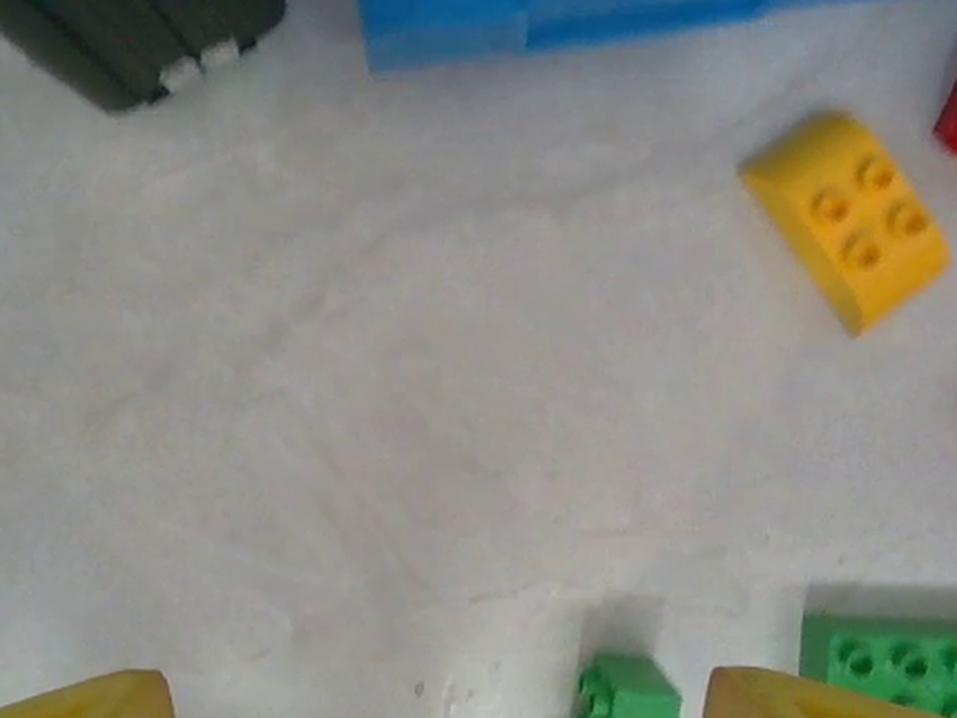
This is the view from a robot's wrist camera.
The maximum extent of the yellow brick near (830, 186) is roughly 0.060 metres.
